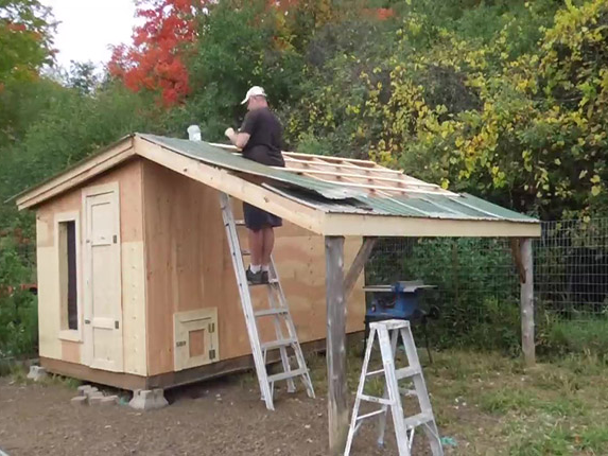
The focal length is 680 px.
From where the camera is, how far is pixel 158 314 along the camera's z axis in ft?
22.1

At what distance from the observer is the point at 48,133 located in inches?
599

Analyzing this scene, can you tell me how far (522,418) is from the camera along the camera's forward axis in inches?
229

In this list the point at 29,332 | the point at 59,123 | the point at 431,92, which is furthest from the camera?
the point at 59,123

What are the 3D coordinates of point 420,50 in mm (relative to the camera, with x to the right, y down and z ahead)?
(2481, -3777, 14359)

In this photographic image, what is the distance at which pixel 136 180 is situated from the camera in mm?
6814

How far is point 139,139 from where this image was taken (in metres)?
6.56

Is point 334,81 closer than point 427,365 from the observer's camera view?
No

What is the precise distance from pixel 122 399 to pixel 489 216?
169 inches

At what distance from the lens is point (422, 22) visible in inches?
602

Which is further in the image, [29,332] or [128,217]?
[29,332]

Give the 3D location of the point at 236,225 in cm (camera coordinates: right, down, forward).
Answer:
(-72, -3, 716)

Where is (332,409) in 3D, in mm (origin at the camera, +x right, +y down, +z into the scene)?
(213, 1350, 5025)

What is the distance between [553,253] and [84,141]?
421 inches

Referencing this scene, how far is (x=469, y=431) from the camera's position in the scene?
5.54 meters

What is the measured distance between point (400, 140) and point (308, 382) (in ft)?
22.5

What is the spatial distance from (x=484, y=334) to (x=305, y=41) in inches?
426

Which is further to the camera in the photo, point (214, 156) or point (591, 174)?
point (591, 174)

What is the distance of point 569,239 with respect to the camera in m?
8.75

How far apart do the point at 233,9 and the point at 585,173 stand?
10297 millimetres

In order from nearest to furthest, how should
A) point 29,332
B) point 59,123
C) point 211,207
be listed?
1. point 211,207
2. point 29,332
3. point 59,123

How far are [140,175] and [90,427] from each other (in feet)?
7.95

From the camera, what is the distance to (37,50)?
2027 centimetres
